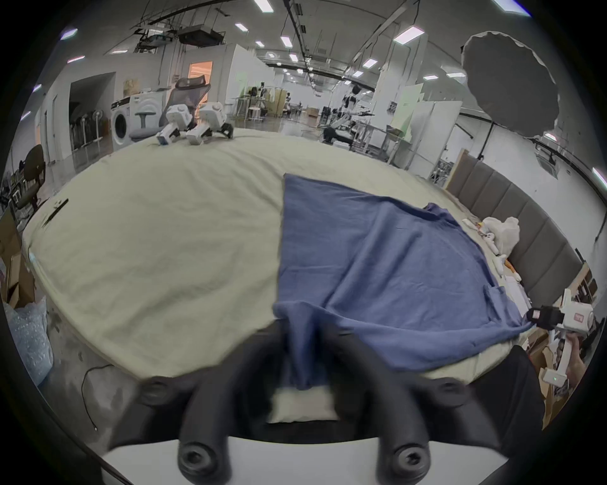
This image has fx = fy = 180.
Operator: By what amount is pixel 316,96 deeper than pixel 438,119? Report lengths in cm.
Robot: about 305.6 cm
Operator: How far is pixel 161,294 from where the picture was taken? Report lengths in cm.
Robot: about 14.5 cm
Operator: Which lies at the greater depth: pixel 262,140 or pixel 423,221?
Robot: pixel 262,140
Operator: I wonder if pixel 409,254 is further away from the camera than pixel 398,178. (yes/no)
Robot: no
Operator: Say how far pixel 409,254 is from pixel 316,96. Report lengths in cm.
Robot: about 717.6 cm
